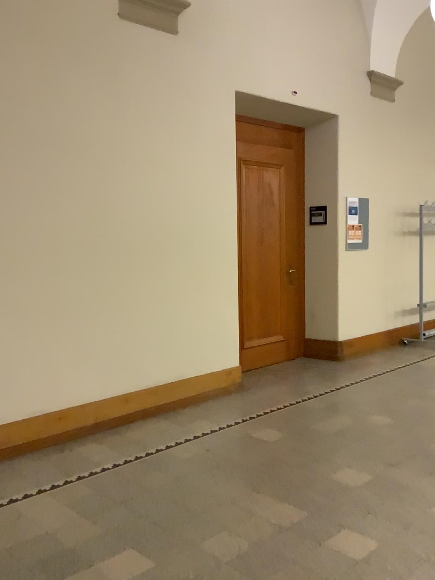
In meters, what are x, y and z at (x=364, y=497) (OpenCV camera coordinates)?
(0.76, 1.08, 2.92)

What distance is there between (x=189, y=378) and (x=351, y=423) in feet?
4.69

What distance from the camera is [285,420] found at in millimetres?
4177

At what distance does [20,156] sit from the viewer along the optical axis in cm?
366

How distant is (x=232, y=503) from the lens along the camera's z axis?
2910mm

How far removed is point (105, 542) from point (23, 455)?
1302mm

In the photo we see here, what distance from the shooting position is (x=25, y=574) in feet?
7.66

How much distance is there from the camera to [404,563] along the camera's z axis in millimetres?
2326

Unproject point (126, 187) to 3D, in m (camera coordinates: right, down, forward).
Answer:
(-0.69, -0.77, 4.26)

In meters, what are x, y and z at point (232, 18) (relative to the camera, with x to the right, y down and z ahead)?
(0.13, -2.39, 4.90)

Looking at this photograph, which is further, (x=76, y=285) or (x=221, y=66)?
(x=221, y=66)

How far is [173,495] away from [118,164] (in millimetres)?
2402

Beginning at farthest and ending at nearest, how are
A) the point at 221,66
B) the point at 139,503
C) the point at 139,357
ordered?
the point at 221,66
the point at 139,357
the point at 139,503

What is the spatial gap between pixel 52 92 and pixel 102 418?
232cm

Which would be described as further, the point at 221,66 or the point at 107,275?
the point at 221,66

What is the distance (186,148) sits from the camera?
4.67 meters

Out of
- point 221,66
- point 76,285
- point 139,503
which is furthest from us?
point 221,66

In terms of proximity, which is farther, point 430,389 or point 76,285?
point 430,389

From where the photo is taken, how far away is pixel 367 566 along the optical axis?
232cm

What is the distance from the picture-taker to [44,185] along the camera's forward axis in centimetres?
379

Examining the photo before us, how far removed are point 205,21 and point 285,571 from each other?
4.22 meters

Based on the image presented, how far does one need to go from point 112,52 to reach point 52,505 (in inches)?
122

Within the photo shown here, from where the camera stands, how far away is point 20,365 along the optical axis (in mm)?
3742
